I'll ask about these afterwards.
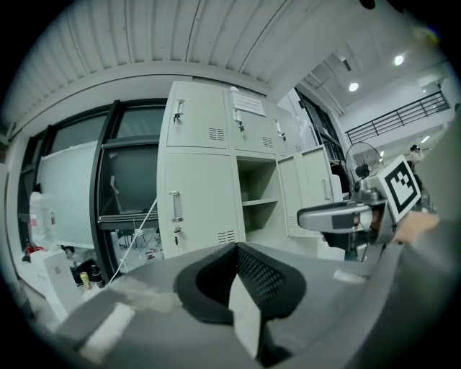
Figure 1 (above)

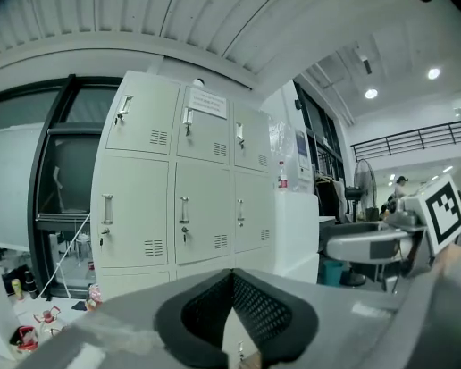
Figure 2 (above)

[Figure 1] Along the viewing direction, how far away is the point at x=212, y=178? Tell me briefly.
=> 0.413 m or so.
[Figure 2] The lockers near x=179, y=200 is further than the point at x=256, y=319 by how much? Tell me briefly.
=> Around 0.456 m, I think.
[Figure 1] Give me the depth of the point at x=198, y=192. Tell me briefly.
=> Somewhere near 0.385 m.
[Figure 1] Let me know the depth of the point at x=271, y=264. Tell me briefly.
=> 0.062 m from the camera.
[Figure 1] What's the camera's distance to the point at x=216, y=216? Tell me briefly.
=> About 0.394 m.
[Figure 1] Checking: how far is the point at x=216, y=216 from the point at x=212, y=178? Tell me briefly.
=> 0.146 m or so.
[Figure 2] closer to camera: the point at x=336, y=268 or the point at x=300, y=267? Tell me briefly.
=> The point at x=300, y=267 is closest.
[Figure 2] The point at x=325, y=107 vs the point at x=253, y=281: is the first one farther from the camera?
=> Yep.
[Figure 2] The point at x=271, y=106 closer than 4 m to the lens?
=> Yep.
